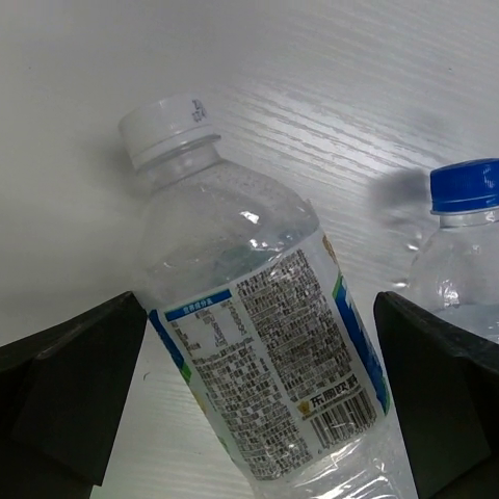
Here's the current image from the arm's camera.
As pictured, is the blue-labelled bottle seen at (484, 274) to the left or the right of the gripper fingers?
a: left
b: right
Answer: b: right
If the gripper moves 0.024 metres forward, will its fingertips overshoot the blue-labelled bottle seen at (484, 274)?
a: Yes
b: No
Answer: a: Yes
